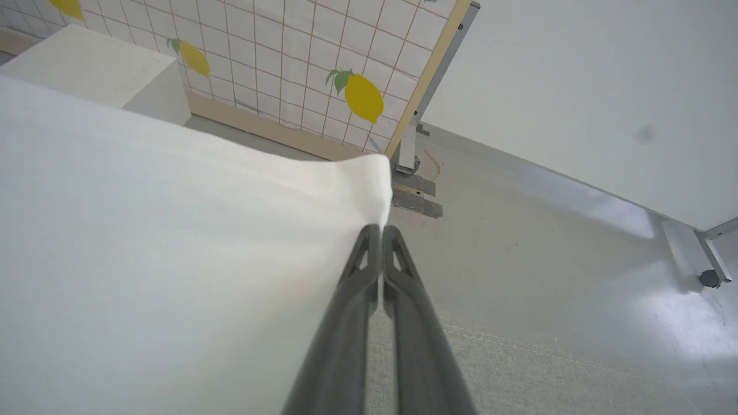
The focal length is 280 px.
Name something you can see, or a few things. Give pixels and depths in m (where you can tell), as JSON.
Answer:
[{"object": "cloth", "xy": [143, 230]}, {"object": "plain white wall", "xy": [576, 87], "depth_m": 0.623}]

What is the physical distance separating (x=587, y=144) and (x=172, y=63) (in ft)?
3.243

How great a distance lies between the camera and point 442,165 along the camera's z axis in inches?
32.71

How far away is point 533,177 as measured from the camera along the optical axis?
933mm

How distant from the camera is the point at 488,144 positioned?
79.9 centimetres

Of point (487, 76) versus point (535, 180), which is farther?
point (535, 180)

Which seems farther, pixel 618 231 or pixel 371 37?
pixel 618 231

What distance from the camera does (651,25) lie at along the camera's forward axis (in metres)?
0.501

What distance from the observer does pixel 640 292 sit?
2.578 ft

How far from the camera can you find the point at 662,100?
0.605 metres

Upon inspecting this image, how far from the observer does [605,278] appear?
0.779 m

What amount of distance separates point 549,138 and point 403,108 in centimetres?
45.4

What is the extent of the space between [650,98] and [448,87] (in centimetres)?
44.7

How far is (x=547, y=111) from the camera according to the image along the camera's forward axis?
0.682 m

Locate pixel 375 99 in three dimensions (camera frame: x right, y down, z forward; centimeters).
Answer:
(1.4, -20.9, 54.6)

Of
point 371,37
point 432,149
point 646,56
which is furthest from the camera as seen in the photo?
point 432,149

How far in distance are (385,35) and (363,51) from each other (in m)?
0.046

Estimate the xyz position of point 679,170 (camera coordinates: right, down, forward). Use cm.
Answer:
(85.4, -10.3, 73.9)
